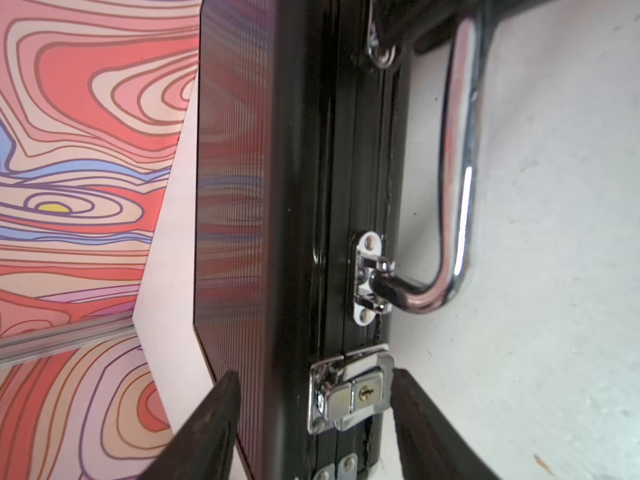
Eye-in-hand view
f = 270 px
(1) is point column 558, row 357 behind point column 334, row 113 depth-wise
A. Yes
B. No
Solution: A
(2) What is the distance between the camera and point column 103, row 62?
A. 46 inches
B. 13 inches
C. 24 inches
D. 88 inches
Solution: B
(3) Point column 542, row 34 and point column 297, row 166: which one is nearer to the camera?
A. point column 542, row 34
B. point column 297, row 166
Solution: B
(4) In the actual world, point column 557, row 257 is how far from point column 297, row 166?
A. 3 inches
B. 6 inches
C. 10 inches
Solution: B
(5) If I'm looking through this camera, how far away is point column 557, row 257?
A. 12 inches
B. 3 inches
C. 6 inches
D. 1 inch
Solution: C
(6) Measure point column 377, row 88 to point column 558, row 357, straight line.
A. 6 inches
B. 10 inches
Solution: A
